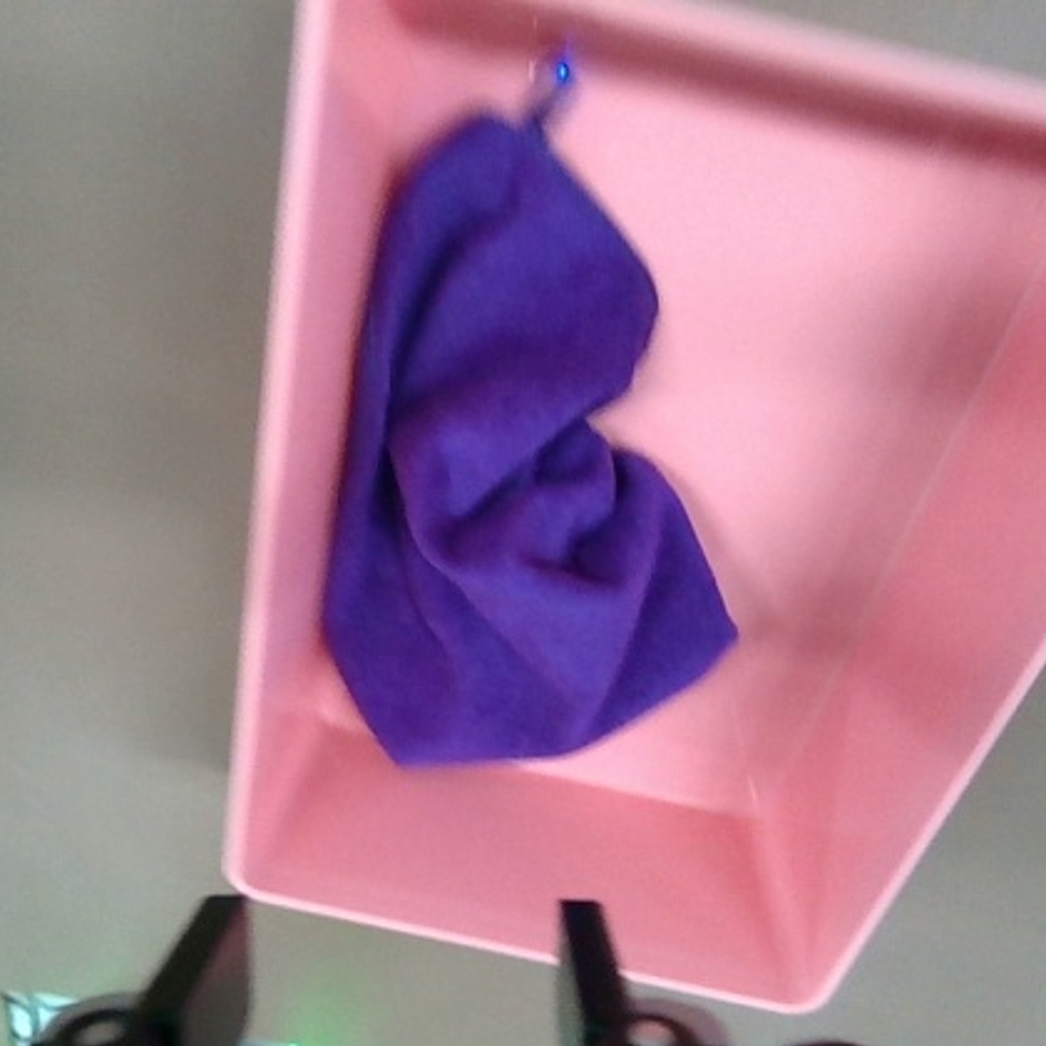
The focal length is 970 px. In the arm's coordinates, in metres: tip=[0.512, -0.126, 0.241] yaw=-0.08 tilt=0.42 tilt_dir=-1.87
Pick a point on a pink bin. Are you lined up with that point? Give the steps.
Pink bin: at (915, 498)
Spot straight below the gripper: (492, 476)
Error right in the image ≈ 0.161 m
Error up in the image ≈ -0.019 m
Image right, in the arm's axes = (cos(yaw), sin(yaw)) = (cos(-0.08), sin(-0.08)) = (0.997, -0.080)
Image up, in the arm's axes = (-sin(yaw), cos(yaw)) = (0.080, 0.997)
Move = error right × image right + error up × image up = 0.161 × (0.997, -0.080) + (-0.019) × (0.080, 0.997) = (0.159, -0.032) m
New position = tip + move = (0.512, -0.126) + (0.159, -0.032) = (0.671, -0.158) m
Distance to move = √(0.159² + (-0.032)²) = 0.162 m
Lined up (within 0.02 m)? 0.162 ≥ 0.02, so no
